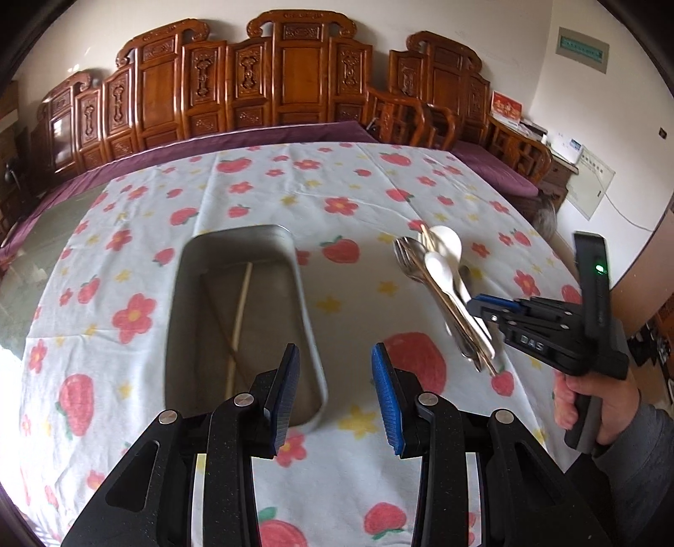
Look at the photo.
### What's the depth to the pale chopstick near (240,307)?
I'd say 0.264 m.

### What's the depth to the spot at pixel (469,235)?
I'd say 0.396 m.

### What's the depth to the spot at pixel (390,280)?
I'd say 0.311 m.

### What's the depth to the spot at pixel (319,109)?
I'd say 1.036 m.

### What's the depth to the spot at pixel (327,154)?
I'd say 0.547 m.

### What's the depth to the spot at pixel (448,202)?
I'd say 0.463 m.

